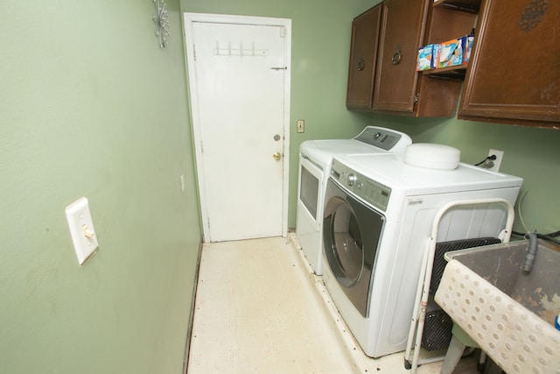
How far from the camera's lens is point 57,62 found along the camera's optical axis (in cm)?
47

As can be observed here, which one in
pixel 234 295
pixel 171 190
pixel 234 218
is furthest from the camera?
pixel 234 218

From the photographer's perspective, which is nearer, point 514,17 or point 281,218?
point 514,17

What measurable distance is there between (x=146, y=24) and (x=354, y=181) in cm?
121

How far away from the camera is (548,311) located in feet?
3.59

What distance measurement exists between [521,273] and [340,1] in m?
2.38

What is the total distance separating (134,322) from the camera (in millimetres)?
758

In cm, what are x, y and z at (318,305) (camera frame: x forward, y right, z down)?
(188, 29, 88)

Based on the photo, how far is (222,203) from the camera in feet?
8.49

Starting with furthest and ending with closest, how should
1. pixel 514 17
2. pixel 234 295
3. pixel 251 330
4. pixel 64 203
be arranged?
pixel 234 295 > pixel 251 330 > pixel 514 17 > pixel 64 203

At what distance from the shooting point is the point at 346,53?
2396 mm

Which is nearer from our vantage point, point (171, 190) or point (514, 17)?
point (514, 17)

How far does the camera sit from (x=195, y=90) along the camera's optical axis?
7.32 feet

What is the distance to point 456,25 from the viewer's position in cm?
144

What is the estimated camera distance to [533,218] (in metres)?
1.24

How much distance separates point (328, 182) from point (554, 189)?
1.07 m

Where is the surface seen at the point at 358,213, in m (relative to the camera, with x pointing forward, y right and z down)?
(1.32, 0.41, 0.14)

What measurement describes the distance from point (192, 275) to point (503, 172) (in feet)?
6.97

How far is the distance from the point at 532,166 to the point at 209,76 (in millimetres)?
2274

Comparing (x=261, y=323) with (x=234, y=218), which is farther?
(x=234, y=218)

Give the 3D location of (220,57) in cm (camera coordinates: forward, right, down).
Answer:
(220, -52, -112)

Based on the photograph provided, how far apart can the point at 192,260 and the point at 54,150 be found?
1.68 metres

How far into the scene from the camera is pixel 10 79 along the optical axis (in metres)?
0.35
